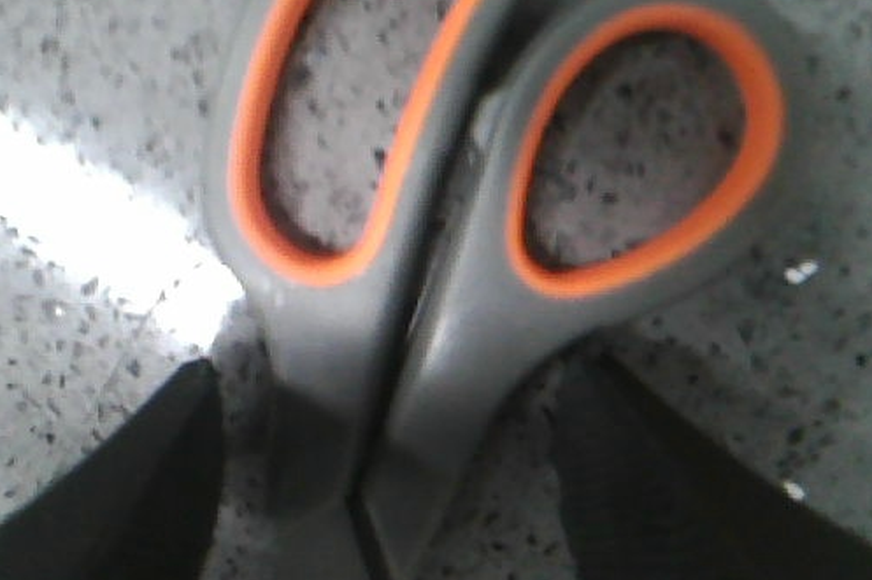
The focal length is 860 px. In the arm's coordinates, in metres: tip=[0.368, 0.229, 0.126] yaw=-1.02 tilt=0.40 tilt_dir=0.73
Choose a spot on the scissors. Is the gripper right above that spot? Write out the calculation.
Scissors: pixel (355, 361)
Going straight down, the gripper lands at: (402, 411)
Gap right in the picture ≈ -0.006 m
Gap up in the picture ≈ 0.007 m
Picture right, in the arm's axes = (cos(yaw), sin(yaw)) = (cos(-1.02), sin(-1.02)) = (0.523, -0.852)
Picture up, in the arm's axes = (-sin(yaw), cos(yaw)) = (0.852, 0.523)
Move = gap right × picture right + gap up × picture up = -0.006 × (0.523, -0.852) + 0.007 × (0.852, 0.523) = (0.003, 0.009) m
Target = tip + move = (0.368, 0.229) + (0.003, 0.009) = (0.371, 0.238) m
Distance to move = √(0.003² + 0.009²) = 0.009 m
Lined up (within 0.02 m)? 0.009 < 0.02, so yes
